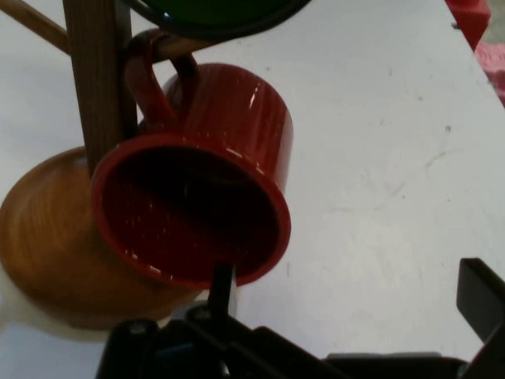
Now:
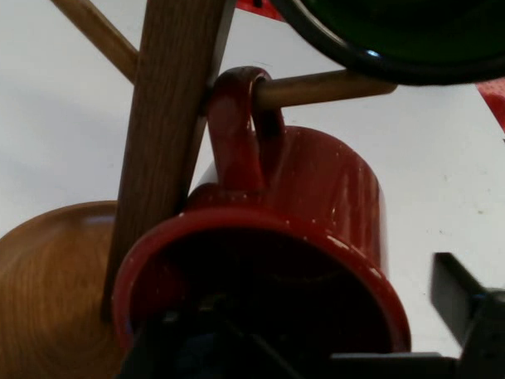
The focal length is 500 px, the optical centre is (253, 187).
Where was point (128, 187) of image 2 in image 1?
[87, 131]
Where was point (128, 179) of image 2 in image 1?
[86, 126]
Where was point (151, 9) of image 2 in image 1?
[66, 6]
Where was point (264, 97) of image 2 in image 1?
[162, 52]
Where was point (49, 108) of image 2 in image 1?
[31, 74]
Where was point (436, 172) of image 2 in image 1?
[382, 69]
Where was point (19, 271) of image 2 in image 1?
[32, 207]
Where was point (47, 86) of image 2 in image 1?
[26, 55]
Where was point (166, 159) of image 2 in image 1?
[107, 107]
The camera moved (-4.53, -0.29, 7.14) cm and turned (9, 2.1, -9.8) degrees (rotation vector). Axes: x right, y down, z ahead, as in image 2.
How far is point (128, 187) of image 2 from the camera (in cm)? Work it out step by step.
Match in image 1: (87, 131)
Lens distortion: small
Corrected for the turn = (87, 131) rotated by (-9, -2.1, 9.8) degrees = (74, 180)
Parallax in x = 74 - 128 = -54 px
Pixels from centre = 74 - 253 = -179 px
Depth = (focal length * move right - pixels from centre * move ahead) / parallax = (500 * (-4.53) - (-179) * 7.14) / (-54) = (-2265 - (-1278.06)) / (-54) = -986.94 / (-54) = 18.3 cm
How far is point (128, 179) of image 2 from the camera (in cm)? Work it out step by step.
Match in image 1: (86, 126)
Lens distortion: small
Corrected for the turn = (86, 126) rotated by (-9, -2.1, 9.8) degrees = (74, 175)
Parallax in x = 74 - 128 = -54 px
Pixels from centre = 74 - 253 = -179 px
Depth = (focal length * move right - pixels from centre * move ahead) / parallax = (500 * (-4.53) - (-179) * 7.14) / (-54) = (-2265 - (-1278.06)) / (-54) = -986.94 / (-54) = 18.3 cm
